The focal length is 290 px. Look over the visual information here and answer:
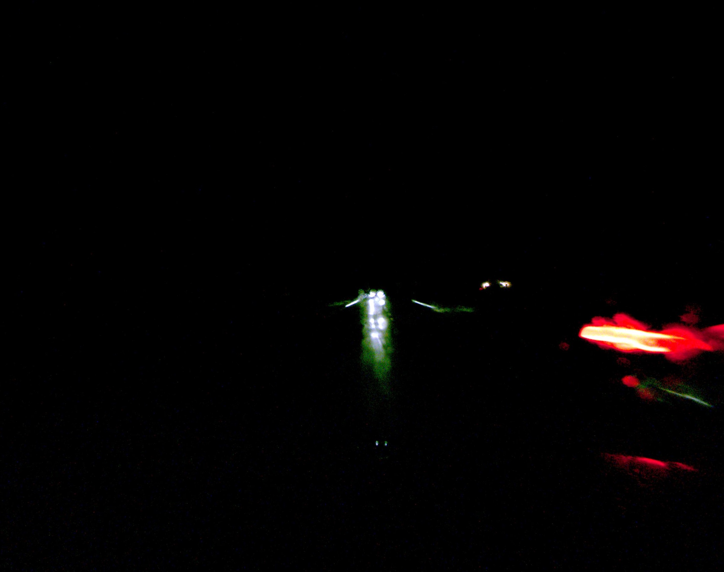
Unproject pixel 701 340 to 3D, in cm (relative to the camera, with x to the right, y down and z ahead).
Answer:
(304, 49, 269)

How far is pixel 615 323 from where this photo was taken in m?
3.26

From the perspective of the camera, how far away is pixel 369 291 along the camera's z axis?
254ft

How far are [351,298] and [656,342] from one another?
148 feet

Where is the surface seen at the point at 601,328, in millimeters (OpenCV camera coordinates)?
(2573, 453, 3184)

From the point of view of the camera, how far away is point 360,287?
73997 mm

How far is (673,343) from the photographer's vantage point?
2769mm

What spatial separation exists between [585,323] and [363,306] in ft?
84.9

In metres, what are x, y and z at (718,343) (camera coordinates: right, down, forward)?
(3.25, 0.52, 2.75)

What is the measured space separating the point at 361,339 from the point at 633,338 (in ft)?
24.2

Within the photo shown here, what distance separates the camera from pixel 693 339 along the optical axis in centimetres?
268

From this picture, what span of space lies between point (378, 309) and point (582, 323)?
21820 millimetres

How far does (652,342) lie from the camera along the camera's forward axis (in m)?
2.84

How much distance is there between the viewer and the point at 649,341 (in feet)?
9.37

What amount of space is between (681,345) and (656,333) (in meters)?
0.32

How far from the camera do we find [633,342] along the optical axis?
2.99 m

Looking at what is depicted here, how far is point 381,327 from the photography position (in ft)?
42.1
